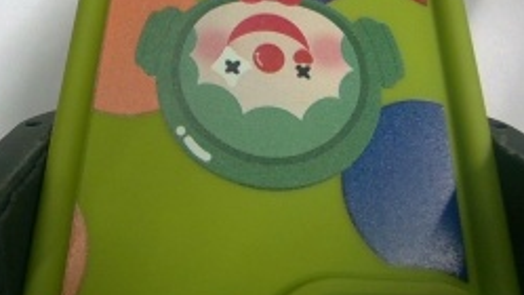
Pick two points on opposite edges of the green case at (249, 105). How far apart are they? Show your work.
True span ≈ 6.8 cm
Edge pixels: (59, 105), (482, 105)
Span in pixels = 482 − 59 = 423 px
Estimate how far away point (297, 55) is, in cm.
7.7
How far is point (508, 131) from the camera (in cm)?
7.5
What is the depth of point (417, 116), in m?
0.074
